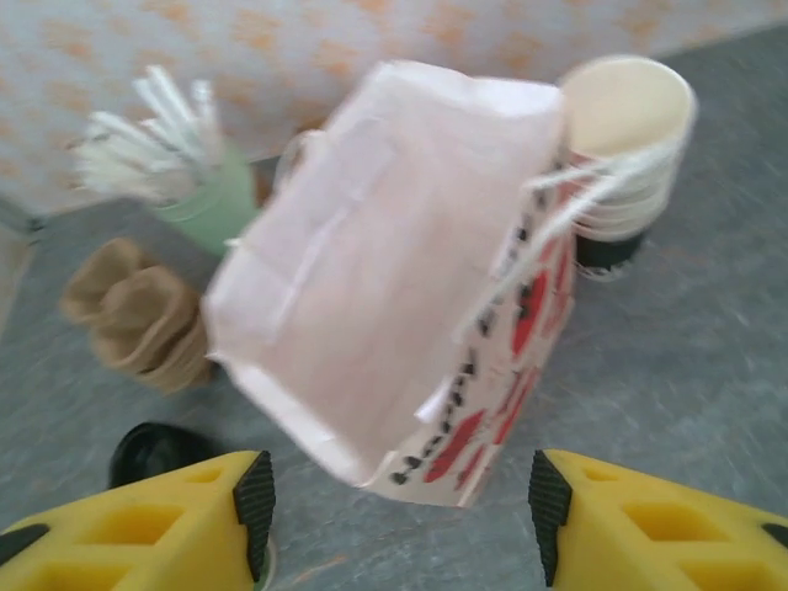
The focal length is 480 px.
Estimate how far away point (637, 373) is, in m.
0.415
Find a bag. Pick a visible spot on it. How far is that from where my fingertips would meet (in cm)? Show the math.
Where the fingertips would meet: at (400, 472), depth: about 9.3 cm
Bag: at (383, 283), depth: about 36.6 cm
Forward = object depth - fingertip depth = 36.6 - 9.3 = 27.3 cm
Right of the fingertips: about -1.2 cm
Down from the fingertips: about -4.1 cm
Total distance = sqrt(forward^2 + right^2 + down^2) = sqrt(27.3^2 + (-1.2)^2 + (-4.1)^2) = 27.6 cm
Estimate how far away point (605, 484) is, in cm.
7.4
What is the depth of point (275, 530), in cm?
45.4
